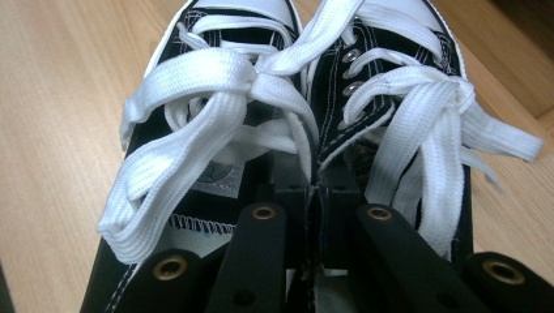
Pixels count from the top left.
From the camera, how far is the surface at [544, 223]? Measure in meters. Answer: 0.181 m
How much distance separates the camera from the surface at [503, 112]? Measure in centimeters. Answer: 19.6 cm
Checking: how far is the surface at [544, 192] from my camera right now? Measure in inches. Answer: 7.4 in
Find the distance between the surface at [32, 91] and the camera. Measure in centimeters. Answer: 18.4 cm
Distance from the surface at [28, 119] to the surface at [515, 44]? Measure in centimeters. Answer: 35.5 cm
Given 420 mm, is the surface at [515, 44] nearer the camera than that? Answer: Yes
